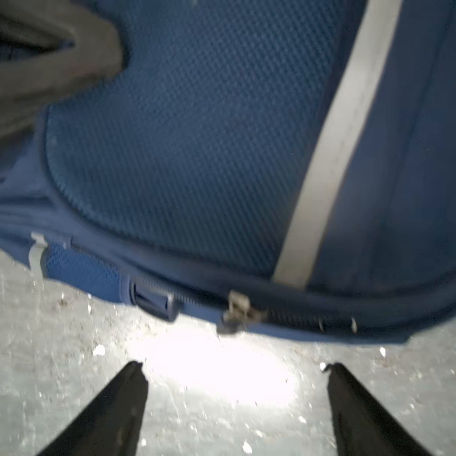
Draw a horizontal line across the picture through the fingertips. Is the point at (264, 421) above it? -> Nope.
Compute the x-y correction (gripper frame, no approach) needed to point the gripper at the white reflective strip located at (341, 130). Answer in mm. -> To center the white reflective strip located at (341, 130) on the tool axis, the gripper moves 30 mm to the right and 78 mm up.
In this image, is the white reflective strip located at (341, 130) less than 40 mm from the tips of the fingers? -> Nope
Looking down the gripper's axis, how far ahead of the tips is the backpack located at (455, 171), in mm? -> It's 19 mm.
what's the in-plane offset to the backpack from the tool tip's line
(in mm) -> It needs 69 mm to the right and 66 mm up.
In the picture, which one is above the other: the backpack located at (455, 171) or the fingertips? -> In the picture, the backpack located at (455, 171) is above the fingertips.
